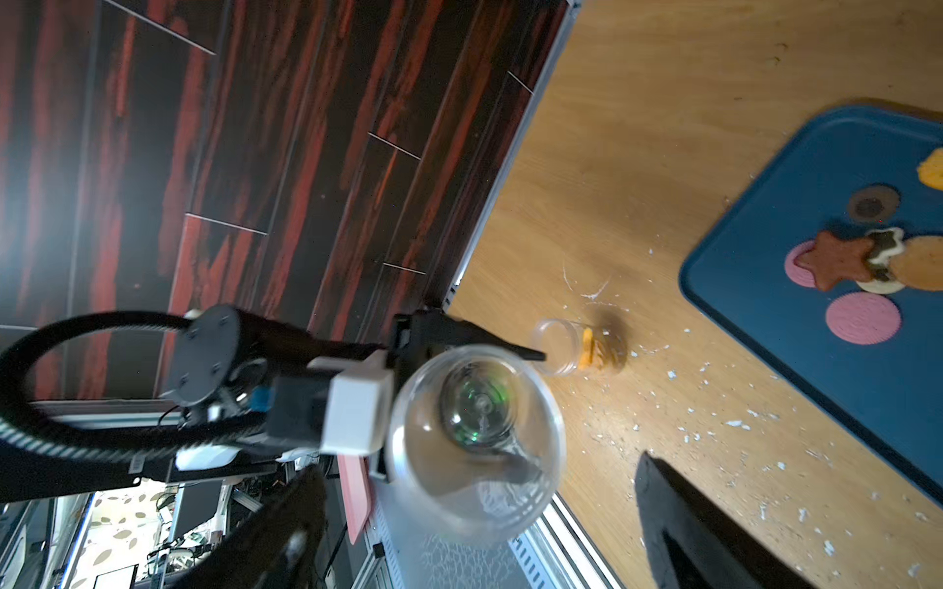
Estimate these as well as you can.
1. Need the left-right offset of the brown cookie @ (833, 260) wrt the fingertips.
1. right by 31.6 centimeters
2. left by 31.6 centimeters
1. right by 31.6 centimeters
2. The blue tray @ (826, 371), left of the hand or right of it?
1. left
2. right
2. right
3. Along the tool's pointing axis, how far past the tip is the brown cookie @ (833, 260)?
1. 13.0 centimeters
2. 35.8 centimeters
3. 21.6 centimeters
3. 21.6 centimeters
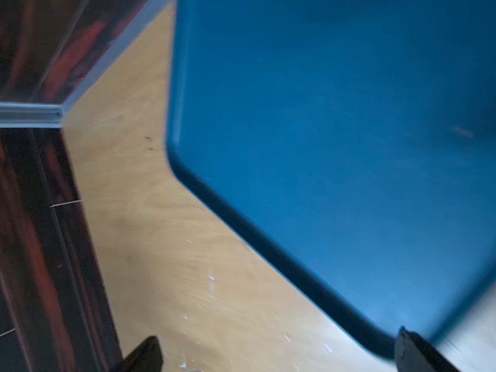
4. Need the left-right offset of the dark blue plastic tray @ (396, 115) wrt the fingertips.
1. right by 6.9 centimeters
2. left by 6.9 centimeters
1. right by 6.9 centimeters
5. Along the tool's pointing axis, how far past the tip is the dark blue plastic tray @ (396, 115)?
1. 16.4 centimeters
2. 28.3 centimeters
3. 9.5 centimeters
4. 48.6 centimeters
3. 9.5 centimeters
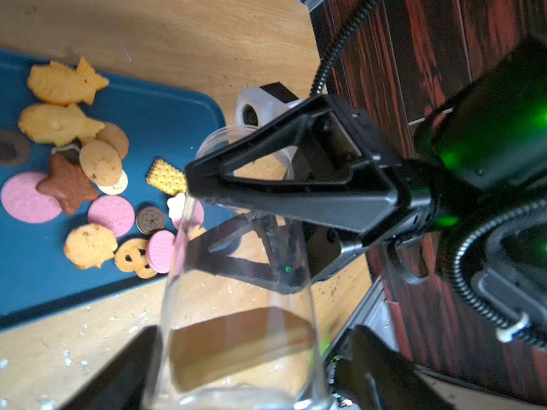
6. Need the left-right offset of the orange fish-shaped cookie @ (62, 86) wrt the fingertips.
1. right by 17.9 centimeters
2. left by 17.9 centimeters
2. left by 17.9 centimeters
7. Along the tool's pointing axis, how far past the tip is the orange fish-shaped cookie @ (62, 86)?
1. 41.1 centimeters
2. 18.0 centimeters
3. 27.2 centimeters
2. 18.0 centimeters
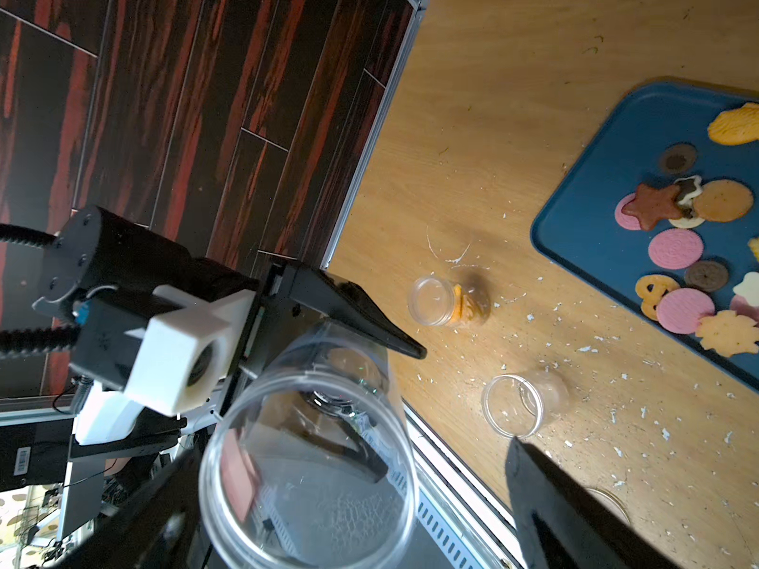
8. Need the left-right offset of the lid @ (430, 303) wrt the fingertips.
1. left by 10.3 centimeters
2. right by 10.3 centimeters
2. right by 10.3 centimeters
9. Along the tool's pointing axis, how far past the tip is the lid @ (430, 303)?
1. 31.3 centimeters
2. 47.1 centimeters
1. 31.3 centimeters
